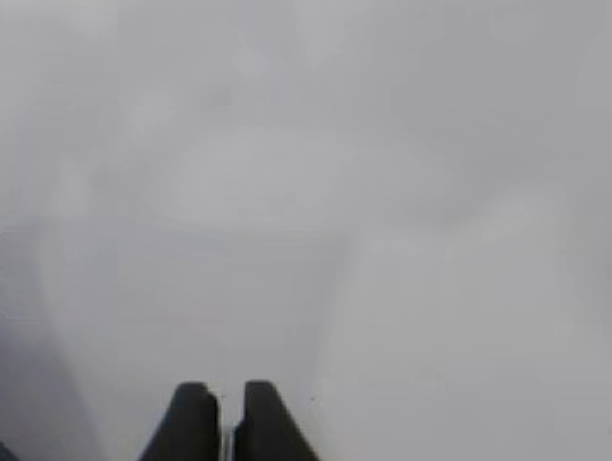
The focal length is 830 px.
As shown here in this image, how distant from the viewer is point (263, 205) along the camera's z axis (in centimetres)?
21.5

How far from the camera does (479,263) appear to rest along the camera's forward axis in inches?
8.28

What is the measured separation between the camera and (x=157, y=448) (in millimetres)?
95

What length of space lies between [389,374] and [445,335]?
0.017m

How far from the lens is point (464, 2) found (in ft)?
0.735

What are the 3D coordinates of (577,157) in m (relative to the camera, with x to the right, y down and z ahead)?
(0.066, -0.018, 0.215)

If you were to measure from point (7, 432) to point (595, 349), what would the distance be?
14.6 cm

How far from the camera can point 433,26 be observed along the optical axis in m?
0.223

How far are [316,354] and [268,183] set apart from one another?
0.045 m

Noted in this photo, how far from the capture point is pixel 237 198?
0.216m

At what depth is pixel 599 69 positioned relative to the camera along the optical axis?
0.219m

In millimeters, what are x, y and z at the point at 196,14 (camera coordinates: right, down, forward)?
(-29, -58, 226)

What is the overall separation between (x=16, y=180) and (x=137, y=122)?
0.118 feet

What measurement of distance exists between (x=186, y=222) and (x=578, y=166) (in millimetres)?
98

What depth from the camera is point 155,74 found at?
0.223 metres

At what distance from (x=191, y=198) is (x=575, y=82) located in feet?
0.329

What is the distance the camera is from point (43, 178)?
0.218m

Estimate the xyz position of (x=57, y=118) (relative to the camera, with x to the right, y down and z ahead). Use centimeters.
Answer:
(-6.7, -3.0, 22.2)
